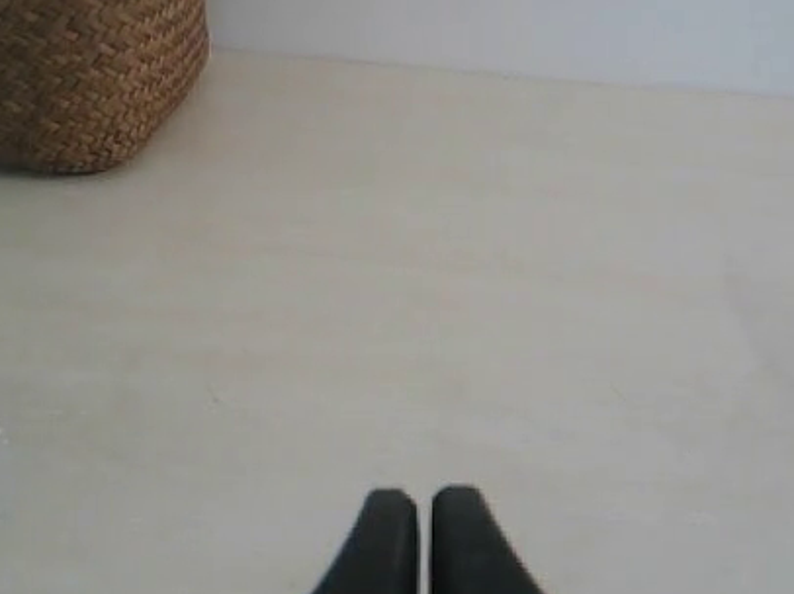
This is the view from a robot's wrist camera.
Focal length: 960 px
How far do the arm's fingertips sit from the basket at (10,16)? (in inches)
About 17.6 inches.
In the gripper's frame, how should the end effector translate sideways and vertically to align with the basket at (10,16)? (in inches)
Left: 8.0 inches, up: 1.4 inches.
